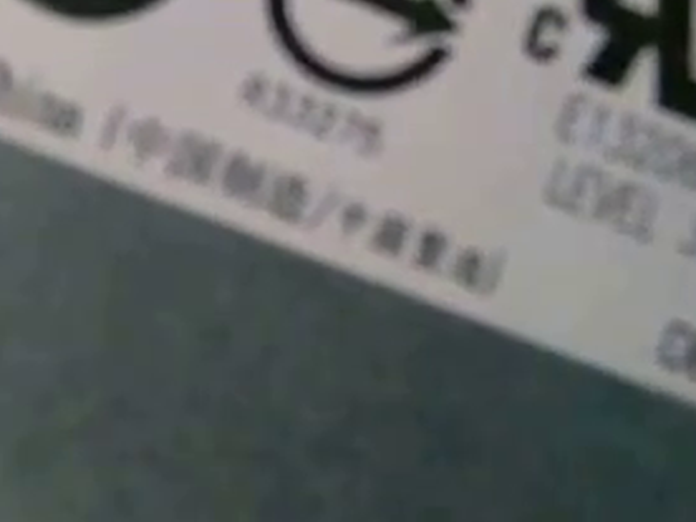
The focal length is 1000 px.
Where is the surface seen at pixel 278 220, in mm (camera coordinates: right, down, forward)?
(-2, -1, 29)

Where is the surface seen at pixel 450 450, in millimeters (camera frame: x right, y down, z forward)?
(3, 6, 30)

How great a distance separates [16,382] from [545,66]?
1.8cm

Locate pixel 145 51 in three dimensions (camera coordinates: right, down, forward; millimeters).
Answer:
(-6, -6, 28)

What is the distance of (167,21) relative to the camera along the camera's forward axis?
0.028m

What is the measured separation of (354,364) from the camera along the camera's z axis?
0.097 feet

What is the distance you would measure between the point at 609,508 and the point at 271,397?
0.035 feet

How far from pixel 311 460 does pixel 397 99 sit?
0.036 ft

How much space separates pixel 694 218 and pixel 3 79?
21 millimetres

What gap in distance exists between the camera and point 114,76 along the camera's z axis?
0.092ft

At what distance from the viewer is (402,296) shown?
1.17 inches

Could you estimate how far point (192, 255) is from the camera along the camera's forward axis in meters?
0.029

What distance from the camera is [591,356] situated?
0.031 m

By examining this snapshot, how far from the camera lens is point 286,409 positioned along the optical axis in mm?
30

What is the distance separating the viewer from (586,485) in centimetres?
3.1

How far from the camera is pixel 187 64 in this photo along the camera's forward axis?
0.028 metres
